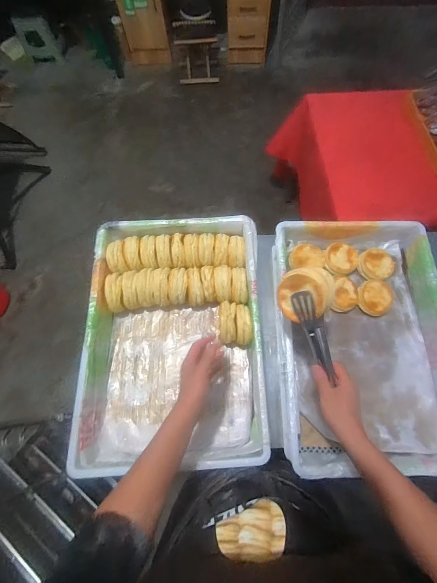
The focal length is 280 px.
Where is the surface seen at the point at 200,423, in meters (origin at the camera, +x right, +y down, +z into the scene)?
(-0.041, 0.322, 0.711)

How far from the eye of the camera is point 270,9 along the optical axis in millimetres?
2046

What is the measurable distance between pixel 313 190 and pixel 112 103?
176.9 centimetres

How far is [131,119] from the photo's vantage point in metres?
2.118

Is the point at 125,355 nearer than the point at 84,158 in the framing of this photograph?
Yes

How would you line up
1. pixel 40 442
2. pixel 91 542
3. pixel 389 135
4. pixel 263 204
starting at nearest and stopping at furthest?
pixel 91 542
pixel 389 135
pixel 40 442
pixel 263 204

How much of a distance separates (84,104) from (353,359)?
7.902 feet

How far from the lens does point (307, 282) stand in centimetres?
50.9

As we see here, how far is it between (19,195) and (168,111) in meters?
1.189

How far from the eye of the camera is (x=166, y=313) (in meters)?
0.821

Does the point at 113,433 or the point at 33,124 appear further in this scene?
the point at 33,124

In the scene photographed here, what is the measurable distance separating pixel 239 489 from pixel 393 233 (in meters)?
0.754

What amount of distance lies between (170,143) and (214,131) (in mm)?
341

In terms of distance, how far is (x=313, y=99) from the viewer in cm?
117.1

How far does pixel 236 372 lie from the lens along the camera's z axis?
75.0 cm

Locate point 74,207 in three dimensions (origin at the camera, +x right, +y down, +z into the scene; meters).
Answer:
(-1.018, -0.604, 2.068)

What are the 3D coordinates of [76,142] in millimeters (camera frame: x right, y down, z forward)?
(-1007, -1071, 2064)

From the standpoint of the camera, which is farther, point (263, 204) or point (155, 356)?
point (263, 204)

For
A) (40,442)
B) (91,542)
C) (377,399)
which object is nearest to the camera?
(91,542)

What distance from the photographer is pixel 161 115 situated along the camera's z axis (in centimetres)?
210.7

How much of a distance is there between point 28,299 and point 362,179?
1932mm

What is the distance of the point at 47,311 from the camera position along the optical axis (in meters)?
1.785

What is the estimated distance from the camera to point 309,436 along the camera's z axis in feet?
2.326
